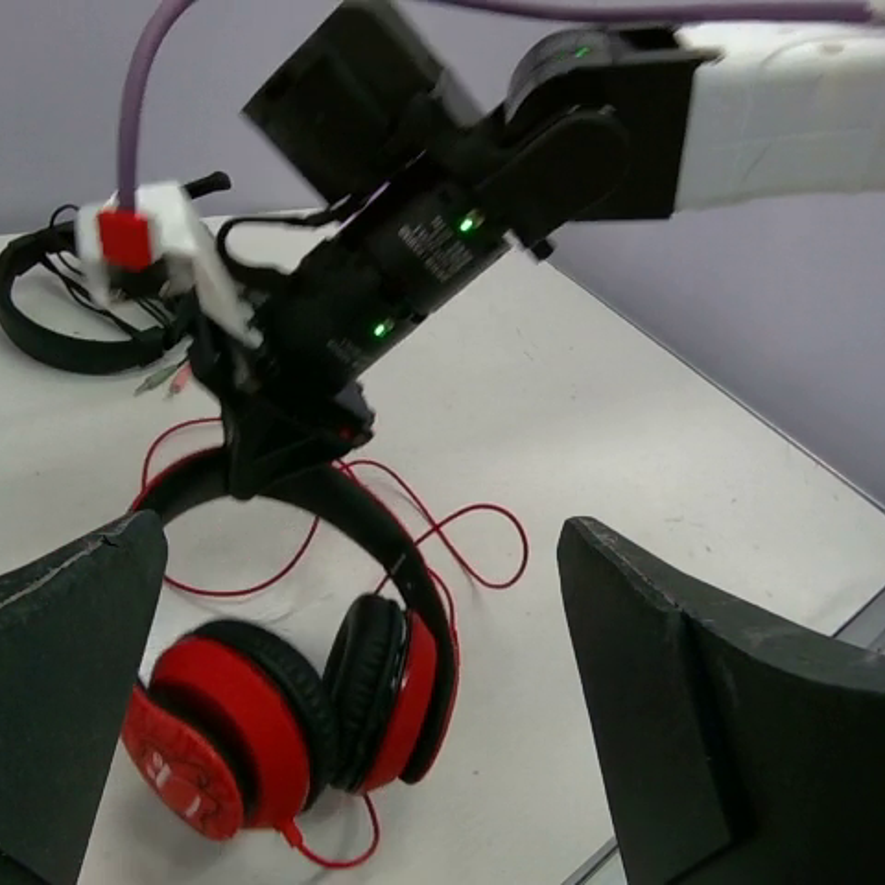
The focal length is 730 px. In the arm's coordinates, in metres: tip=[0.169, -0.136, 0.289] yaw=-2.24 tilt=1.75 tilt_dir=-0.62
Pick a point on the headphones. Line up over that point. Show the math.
Headphones: at (236, 732)
Where the gripper would land: below the image
Error right in the image: about -0.013 m
Error up in the image: about 0.037 m
Image right, in the arm's axes = (cos(yaw), sin(yaw)) = (cos(-2.24), sin(-2.24)) = (-0.620, -0.784)
Image up, in the arm's axes = (-sin(yaw), cos(yaw)) = (0.784, -0.620)
Move = error right * image right + error up * image up = -0.013 * (-0.620, -0.784) + 0.037 * (0.784, -0.620) = (0.037, -0.013) m
Target = tip + move = (0.169, -0.136) + (0.037, -0.013) = (0.206, -0.149) m
Length of the move = sqrt(0.037^2 + (-0.013)^2) = 0.039 m
Already lined up (within 0.02 m)? 0.039 >= 0.02, so no
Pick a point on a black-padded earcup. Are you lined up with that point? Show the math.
Black-padded earcup: at (297, 681)
Where the gripper would land: below the image
Error right in the image: about 0.007 m
Error up in the image: about 0.058 m
Image right, in the arm's axes = (cos(yaw), sin(yaw)) = (cos(-2.24), sin(-2.24)) = (-0.620, -0.784)
Image up, in the arm's axes = (-sin(yaw), cos(yaw)) = (0.784, -0.620)
Move = error right * image right + error up * image up = 0.007 * (-0.620, -0.784) + 0.058 * (0.784, -0.620) = (0.041, -0.041) m
Target = tip + move = (0.169, -0.136) + (0.041, -0.041) = (0.210, -0.177) m
Length of the move = sqrt(0.041^2 + (-0.041)^2) = 0.058 m
Lined up (within 0.02 m)? 0.058 >= 0.02, so no
